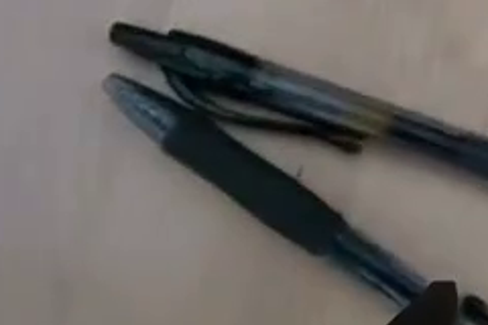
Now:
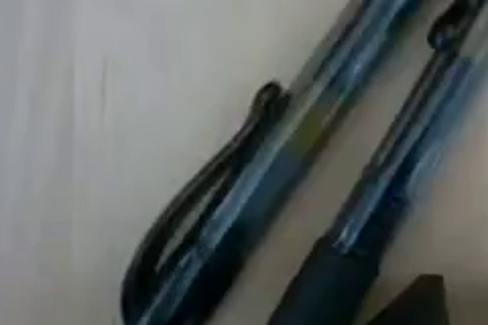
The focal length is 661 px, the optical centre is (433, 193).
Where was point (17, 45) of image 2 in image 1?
out of view
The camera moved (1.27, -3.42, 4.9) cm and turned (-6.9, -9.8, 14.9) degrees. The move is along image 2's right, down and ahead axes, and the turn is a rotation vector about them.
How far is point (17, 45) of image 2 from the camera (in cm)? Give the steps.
Same point in image 1: out of view, so can't triangulate
Estimated depth ≈ 9.5 cm
